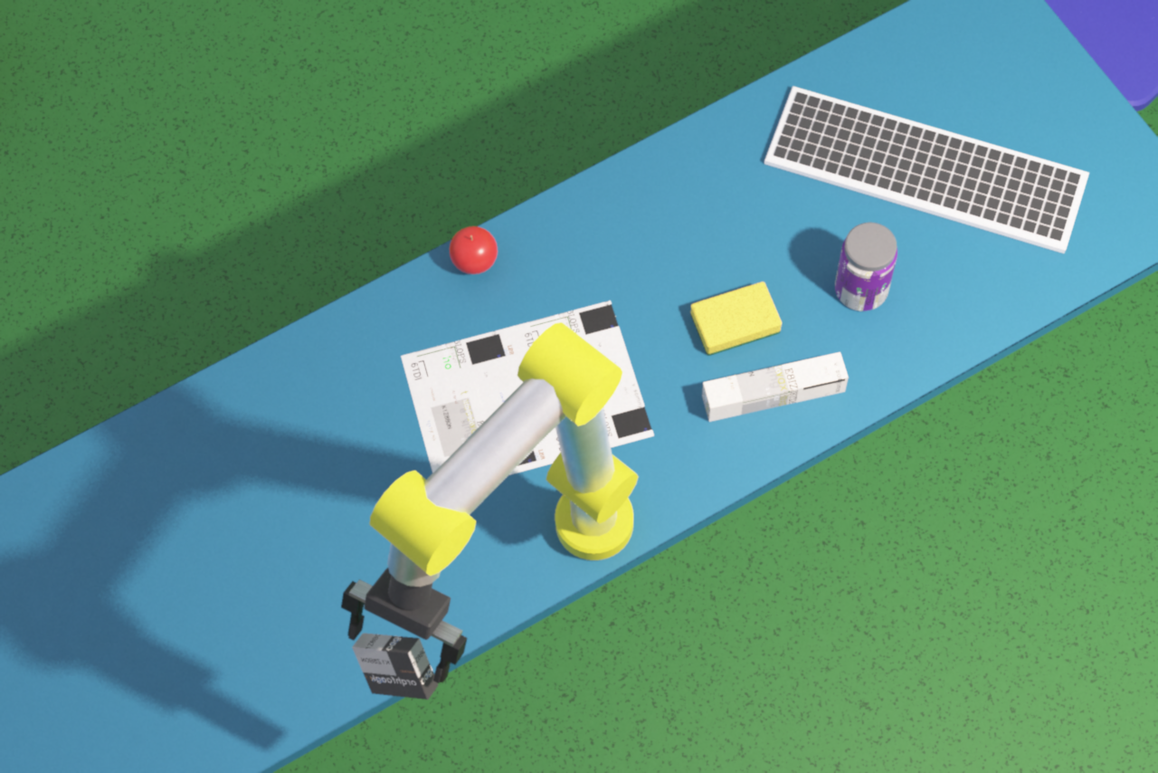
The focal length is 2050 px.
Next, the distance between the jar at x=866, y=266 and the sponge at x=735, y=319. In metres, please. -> approximately 0.20 m
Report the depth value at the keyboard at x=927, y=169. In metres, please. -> approximately 2.87 m
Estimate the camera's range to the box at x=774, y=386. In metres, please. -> approximately 2.71 m
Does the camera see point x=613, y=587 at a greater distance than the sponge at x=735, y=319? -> yes
